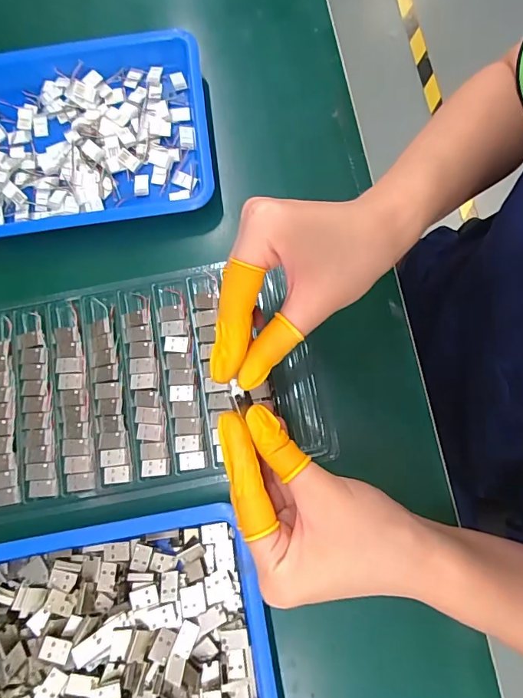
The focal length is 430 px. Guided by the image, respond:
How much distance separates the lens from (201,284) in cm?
34.5

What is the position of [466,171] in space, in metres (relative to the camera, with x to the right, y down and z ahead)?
(0.129, -0.112, 0.260)

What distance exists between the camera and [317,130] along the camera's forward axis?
366mm

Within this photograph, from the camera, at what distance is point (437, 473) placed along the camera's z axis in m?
0.311

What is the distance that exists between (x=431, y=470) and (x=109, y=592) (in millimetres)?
236

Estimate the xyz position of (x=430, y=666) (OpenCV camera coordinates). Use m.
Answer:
(0.117, 0.216, 0.310)

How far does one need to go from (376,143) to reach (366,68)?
0.268m

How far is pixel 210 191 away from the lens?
0.338m

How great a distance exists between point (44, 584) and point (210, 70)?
17.36 inches

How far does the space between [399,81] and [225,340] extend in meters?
1.644

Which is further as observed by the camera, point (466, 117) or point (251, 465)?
point (466, 117)

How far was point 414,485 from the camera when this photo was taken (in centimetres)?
31.1

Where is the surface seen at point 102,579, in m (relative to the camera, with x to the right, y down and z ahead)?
(-0.107, 0.154, 0.306)

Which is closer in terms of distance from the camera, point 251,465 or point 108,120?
point 251,465

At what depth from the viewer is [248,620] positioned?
299 millimetres

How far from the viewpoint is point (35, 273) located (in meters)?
0.386

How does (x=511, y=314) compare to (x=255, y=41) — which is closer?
(x=511, y=314)

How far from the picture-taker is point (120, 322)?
34.7 centimetres

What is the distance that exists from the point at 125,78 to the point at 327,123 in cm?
18.6

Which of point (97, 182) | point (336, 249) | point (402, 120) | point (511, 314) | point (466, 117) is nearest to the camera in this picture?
point (336, 249)

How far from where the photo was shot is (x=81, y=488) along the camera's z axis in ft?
1.073

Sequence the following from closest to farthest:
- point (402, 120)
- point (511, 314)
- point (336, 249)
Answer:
point (336, 249), point (511, 314), point (402, 120)

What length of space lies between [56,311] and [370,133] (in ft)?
5.094
